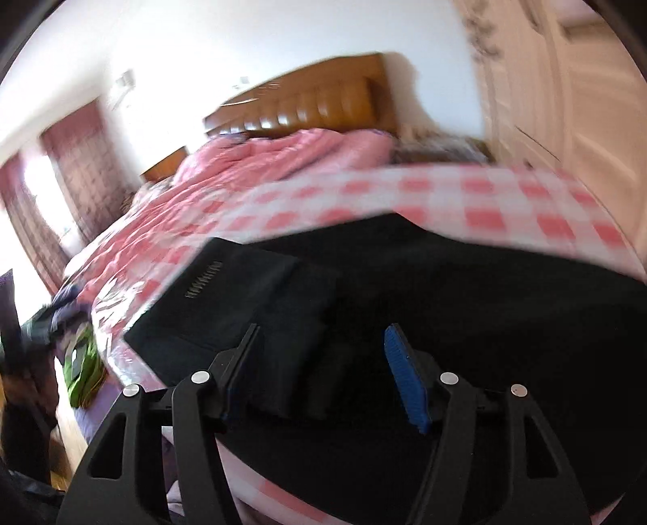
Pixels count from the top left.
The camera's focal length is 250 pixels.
- Distance from camera: which is greater, the spot at (388, 236) or the spot at (243, 119)?
- The spot at (243, 119).
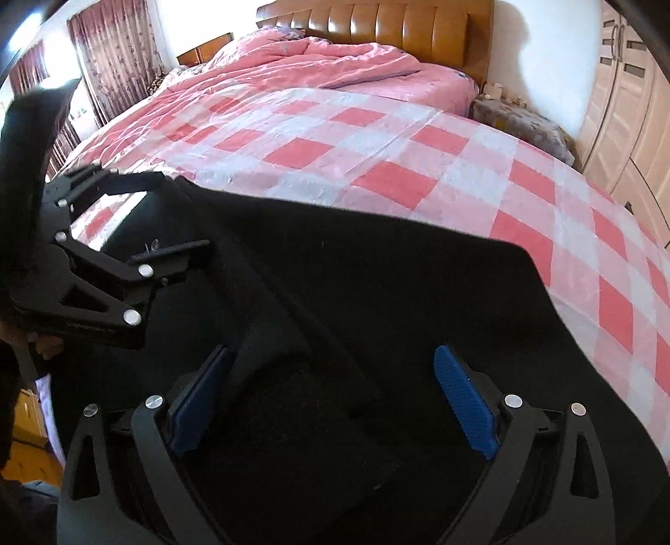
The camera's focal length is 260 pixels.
- Distance from camera: which is greater, the spot at (127, 284) or the spot at (538, 279)?
- The spot at (538, 279).
